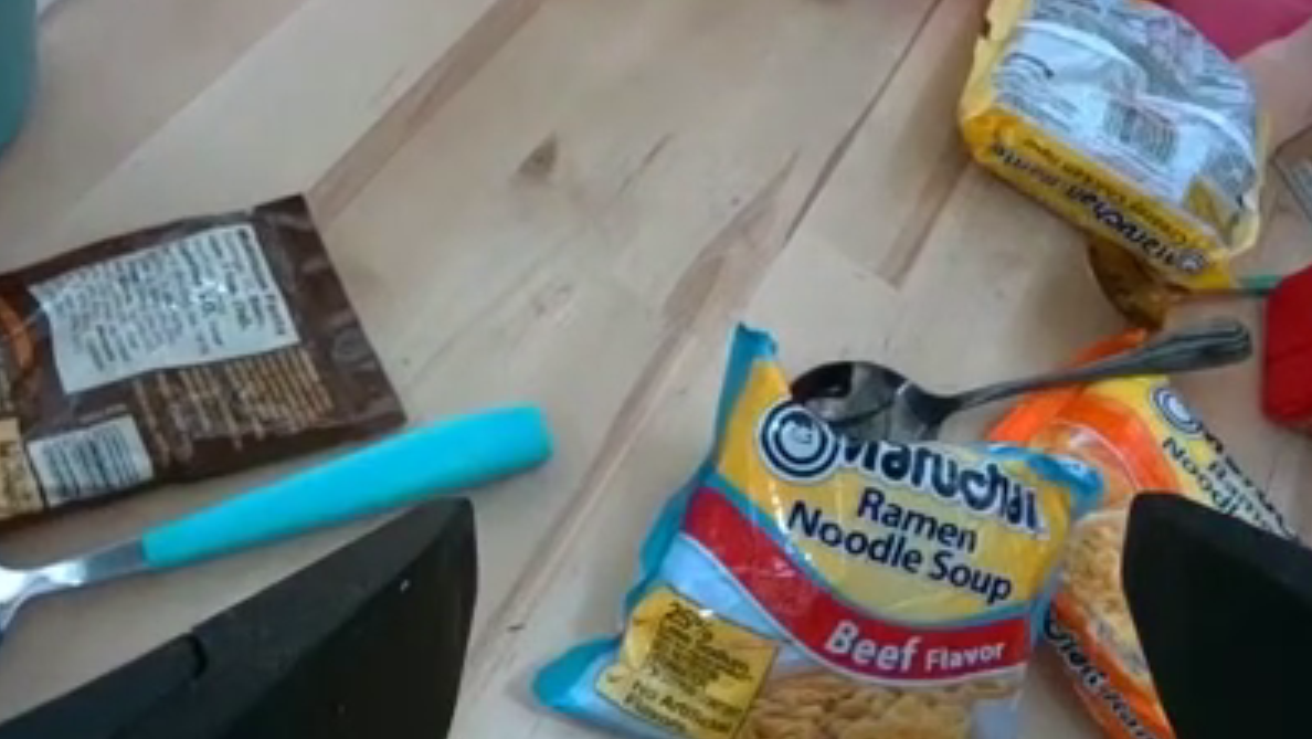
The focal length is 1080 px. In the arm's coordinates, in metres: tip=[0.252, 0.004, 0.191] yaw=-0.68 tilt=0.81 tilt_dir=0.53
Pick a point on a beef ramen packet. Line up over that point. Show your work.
Beef ramen packet: pixel (849, 571)
Going straight down, the gripper lands at: (486, 702)
Gap right in the image ≈ 0.081 m
Gap up in the image ≈ 0.030 m
Image right, in the arm's axes = (cos(yaw), sin(yaw)) = (cos(-0.68), sin(-0.68)) = (0.778, -0.629)
Image up, in the arm's axes = (-sin(yaw), cos(yaw)) = (0.629, 0.778)
Move = gap right × image right + gap up × image up = 0.081 × (0.778, -0.629) + 0.030 × (0.629, 0.778) = (0.082, -0.028) m
Target = tip + move = (0.252, 0.004) + (0.082, -0.028) = (0.334, -0.024) m
Distance to move = √(0.082² + (-0.028)²) = 0.087 m
Lined up to begin with (within 0.02 m)? 0.087 ≥ 0.02, so no
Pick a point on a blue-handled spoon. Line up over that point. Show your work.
Blue-handled spoon: pixel (137, 558)
Going straight down, the gripper lands at: (486, 702)
Gap right in the image ≈ -0.090 m
Gap up in the image ≈ 0.030 m
Image right, in the arm's axes = (cos(yaw), sin(yaw)) = (cos(-0.68), sin(-0.68)) = (0.778, -0.629)
Image up, in the arm's axes = (-sin(yaw), cos(yaw)) = (0.629, 0.778)
Move = gap right × image right + gap up × image up = -0.090 × (0.778, -0.629) + 0.030 × (0.629, 0.778) = (-0.051, 0.080) m
Target = tip + move = (0.252, 0.004) + (-0.051, 0.080) = (0.201, 0.084) m
Distance to move = √((-0.051)² + 0.080²) = 0.095 m
Lined up to begin with (within 0.02 m)? 0.095 ≥ 0.02, so no
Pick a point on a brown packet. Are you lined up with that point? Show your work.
Brown packet: pixel (87, 369)
Going straight down, the gripper lands at: (486, 702)
Gap right in the image ≈ -0.109 m
Gap up in the image ≈ 0.075 m
Image right, in the arm's axes = (cos(yaw), sin(yaw)) = (cos(-0.68), sin(-0.68)) = (0.778, -0.629)
Image up, in the arm's axes = (-sin(yaw), cos(yaw)) = (0.629, 0.778)
Move = gap right × image right + gap up × image up = -0.109 × (0.778, -0.629) + 0.075 × (0.629, 0.778) = (-0.038, 0.127) m
Target = tip + move = (0.252, 0.004) + (-0.038, 0.127) = (0.214, 0.131) m
Distance to move = √((-0.038)² + 0.127²) = 0.133 m
Lined up (within 0.02 m)? 0.133 ≥ 0.02, so no
